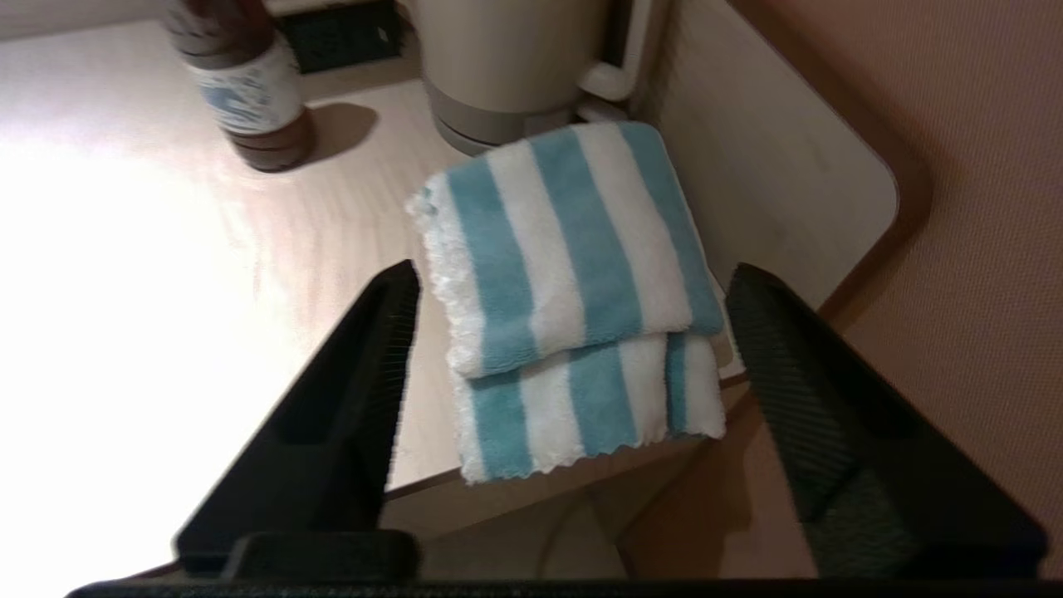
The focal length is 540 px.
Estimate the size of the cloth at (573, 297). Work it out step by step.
Physical size: about 19.9 cm
Edges: (540, 133), (605, 453)
Apparent size = sqrt((605 - 540)^2 + (453 - 133)^2) = 327 px
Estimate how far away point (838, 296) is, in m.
0.274
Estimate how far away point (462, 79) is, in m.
0.382
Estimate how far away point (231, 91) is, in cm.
36.6
